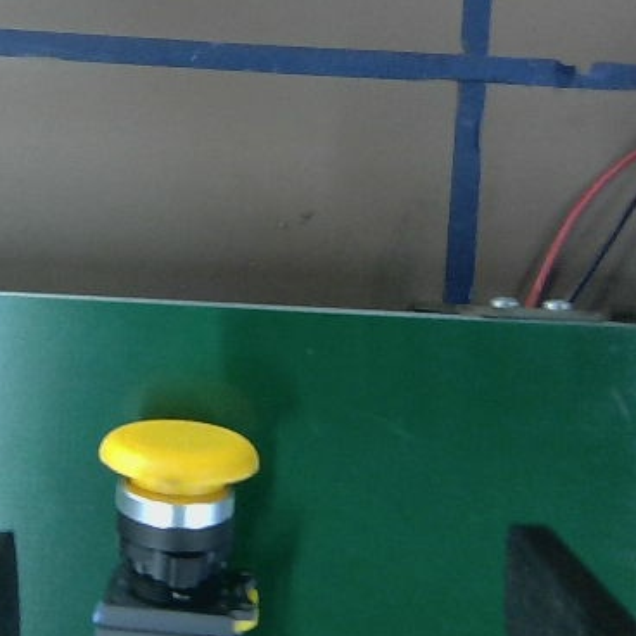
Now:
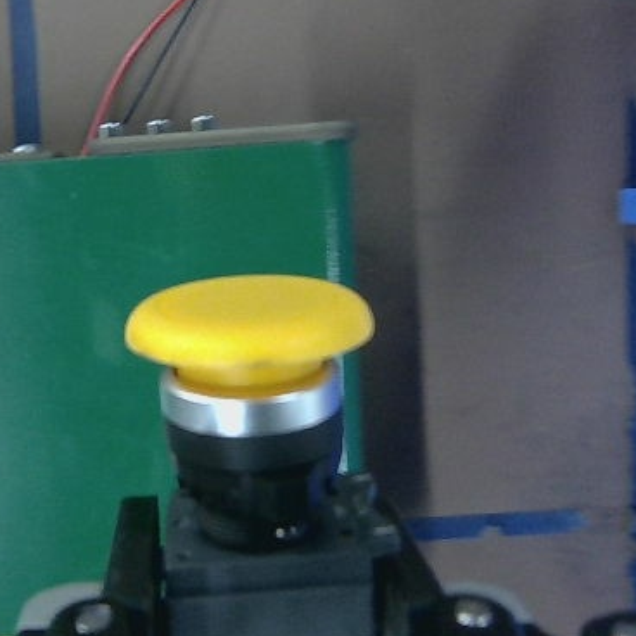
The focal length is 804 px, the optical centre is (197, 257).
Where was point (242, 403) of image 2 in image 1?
moved
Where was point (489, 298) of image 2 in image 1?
out of view
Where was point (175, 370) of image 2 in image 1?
moved
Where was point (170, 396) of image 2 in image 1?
moved
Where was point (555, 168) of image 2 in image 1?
out of view
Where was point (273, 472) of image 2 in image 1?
moved
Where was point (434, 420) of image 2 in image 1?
out of view
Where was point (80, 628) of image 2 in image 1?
on the gripper
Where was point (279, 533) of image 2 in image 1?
moved
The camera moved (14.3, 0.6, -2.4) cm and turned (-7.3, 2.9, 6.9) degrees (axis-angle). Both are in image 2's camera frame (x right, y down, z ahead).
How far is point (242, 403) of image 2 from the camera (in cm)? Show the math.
In image 1: it moved, so can't triangulate
Depth ≈ 13.0 cm
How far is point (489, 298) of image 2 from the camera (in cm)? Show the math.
In image 1: out of view, so can't triangulate
Depth ≈ 32.0 cm
